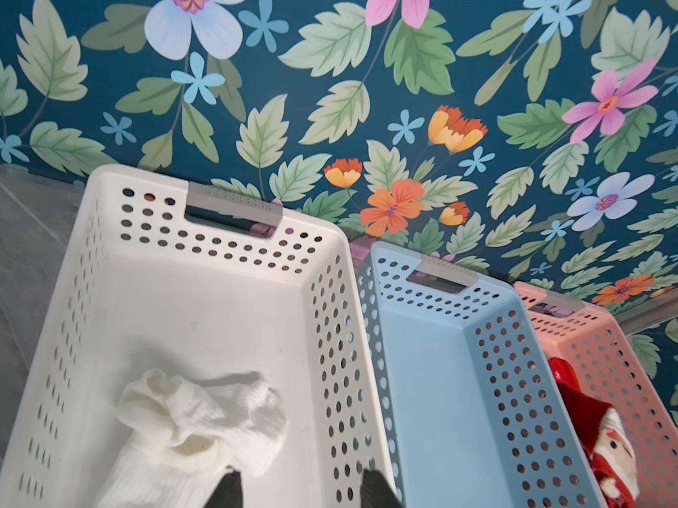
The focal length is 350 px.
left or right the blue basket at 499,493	Right
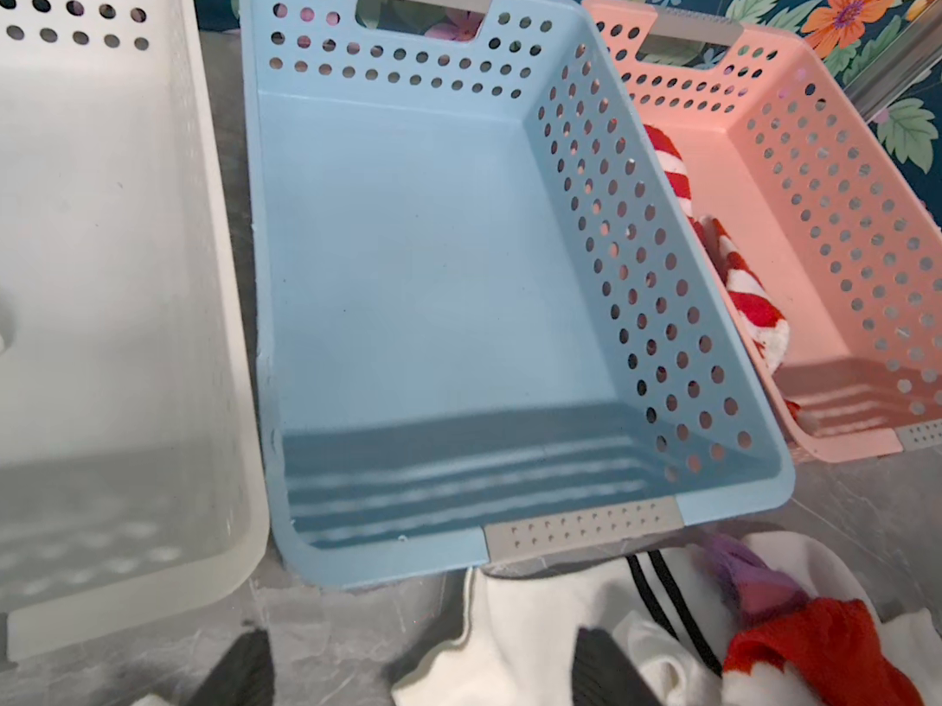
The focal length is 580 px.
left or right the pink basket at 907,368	Right
